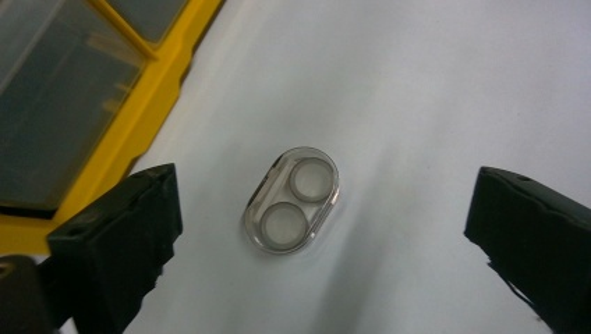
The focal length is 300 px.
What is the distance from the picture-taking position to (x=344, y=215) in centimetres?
17.9

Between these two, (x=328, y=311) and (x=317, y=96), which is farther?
(x=317, y=96)

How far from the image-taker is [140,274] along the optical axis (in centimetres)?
7.0

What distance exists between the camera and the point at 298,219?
16.7 cm

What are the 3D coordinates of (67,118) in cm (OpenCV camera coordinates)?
(-12.7, -2.7, 16.7)

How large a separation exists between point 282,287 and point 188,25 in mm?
183

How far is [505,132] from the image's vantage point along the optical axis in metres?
0.178

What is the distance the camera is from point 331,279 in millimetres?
171

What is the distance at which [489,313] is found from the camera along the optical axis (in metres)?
0.155

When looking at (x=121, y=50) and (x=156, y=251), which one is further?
(x=121, y=50)

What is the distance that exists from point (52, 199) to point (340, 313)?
0.589ft

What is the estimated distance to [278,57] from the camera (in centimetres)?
21.7

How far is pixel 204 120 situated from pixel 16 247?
12.3 cm

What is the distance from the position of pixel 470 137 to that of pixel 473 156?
1.2 centimetres

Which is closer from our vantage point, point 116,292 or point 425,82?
point 116,292

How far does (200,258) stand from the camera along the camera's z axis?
185 millimetres

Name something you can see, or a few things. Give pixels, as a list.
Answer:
- small clear case [292, 201]

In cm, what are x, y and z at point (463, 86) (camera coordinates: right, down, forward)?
(10.6, -5.1, 19.0)
